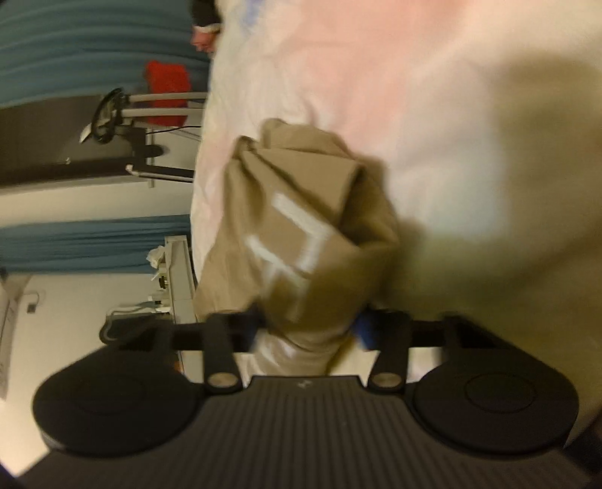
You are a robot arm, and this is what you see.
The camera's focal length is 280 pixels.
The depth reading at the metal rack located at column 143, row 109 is 0.92m.
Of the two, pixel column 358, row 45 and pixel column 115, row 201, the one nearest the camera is pixel column 358, row 45.
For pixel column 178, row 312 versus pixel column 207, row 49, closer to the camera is pixel column 207, row 49.
